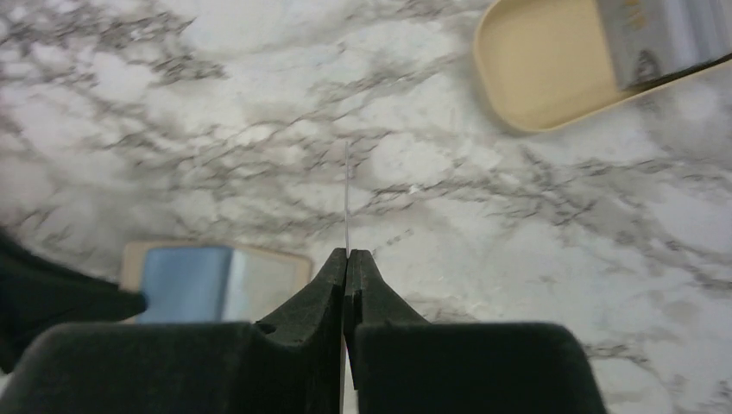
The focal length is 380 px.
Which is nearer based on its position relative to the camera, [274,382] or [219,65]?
[274,382]

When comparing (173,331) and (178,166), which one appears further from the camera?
(178,166)

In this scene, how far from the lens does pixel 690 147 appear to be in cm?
29.6

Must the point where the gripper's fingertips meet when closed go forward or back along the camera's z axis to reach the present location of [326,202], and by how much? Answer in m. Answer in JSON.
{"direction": "forward", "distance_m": 0.177}

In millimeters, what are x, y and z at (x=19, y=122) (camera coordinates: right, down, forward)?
(-325, -81, 344)

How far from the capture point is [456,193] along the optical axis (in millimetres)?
316

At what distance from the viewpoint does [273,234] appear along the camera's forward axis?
0.333 meters

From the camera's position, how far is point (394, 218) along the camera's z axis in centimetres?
32.2

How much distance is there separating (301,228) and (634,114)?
11.40 inches

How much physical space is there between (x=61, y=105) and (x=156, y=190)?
0.118 meters

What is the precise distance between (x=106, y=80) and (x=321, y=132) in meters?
0.202

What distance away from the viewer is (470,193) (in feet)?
1.032

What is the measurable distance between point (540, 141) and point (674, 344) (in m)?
0.206

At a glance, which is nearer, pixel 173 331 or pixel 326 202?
pixel 173 331

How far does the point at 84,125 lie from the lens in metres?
0.339

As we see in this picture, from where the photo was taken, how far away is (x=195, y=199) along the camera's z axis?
1.104 ft

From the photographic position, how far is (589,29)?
0.291m

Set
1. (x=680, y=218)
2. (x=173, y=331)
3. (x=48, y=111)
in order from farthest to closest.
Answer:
(x=48, y=111), (x=680, y=218), (x=173, y=331)

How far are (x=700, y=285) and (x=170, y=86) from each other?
482 millimetres

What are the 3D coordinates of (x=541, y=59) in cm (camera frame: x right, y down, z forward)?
(13.8, -12.0, 29.7)

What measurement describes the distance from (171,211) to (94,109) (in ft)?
0.382

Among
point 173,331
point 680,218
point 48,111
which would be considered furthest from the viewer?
point 48,111

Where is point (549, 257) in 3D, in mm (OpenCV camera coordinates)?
(152, 40, 314)

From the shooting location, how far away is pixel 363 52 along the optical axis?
31.1 cm

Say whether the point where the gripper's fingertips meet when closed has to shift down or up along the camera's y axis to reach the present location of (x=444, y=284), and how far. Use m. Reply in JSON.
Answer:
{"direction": "down", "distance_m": 0.046}

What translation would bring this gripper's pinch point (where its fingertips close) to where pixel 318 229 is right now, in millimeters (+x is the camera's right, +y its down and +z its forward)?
(-37, -1, 180)

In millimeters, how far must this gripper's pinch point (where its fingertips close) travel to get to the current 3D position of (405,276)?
186
